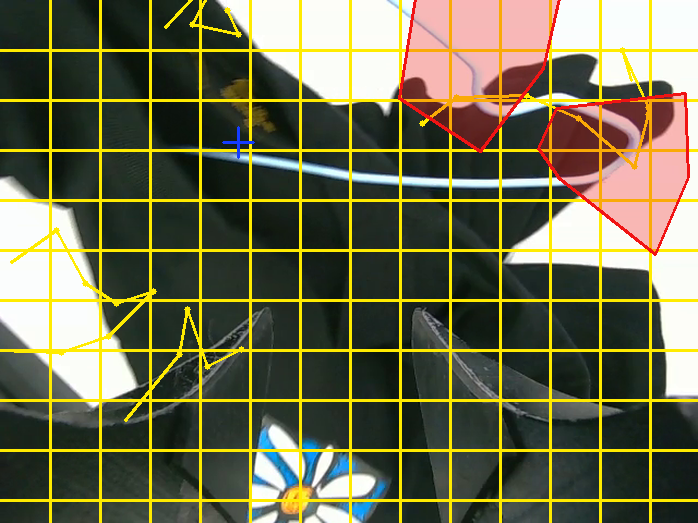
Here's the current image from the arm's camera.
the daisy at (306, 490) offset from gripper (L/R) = left by 19 mm
